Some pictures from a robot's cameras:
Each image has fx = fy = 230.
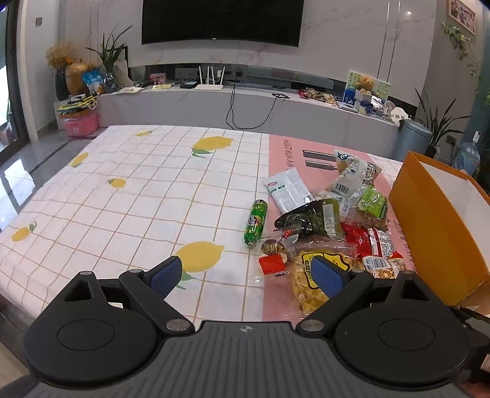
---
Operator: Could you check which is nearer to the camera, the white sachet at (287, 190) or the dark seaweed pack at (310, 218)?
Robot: the dark seaweed pack
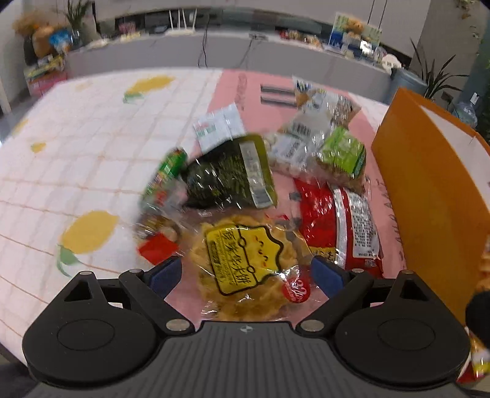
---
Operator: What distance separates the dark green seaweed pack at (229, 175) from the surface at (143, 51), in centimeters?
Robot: 144.8 cm
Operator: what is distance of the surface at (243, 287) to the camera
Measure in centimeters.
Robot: 14.2 cm
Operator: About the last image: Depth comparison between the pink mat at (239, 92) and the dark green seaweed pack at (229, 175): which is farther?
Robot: the pink mat
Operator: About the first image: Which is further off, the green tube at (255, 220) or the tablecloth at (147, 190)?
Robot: the tablecloth
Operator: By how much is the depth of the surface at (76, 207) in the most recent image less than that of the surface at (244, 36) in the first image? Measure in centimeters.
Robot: 104.8 cm
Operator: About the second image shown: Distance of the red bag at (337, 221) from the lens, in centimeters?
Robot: 19.2 cm
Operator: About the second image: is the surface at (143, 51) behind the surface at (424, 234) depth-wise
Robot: yes
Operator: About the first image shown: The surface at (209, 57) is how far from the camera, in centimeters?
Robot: 142.9 cm
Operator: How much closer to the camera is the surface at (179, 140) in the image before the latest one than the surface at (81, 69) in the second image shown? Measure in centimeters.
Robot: 60.7 cm
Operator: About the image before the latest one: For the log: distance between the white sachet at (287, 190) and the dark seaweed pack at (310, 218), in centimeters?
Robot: 7.6 cm
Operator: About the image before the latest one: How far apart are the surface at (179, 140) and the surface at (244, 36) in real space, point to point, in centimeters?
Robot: 123.3 cm
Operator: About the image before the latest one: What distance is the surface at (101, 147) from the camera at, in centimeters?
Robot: 48.8 cm
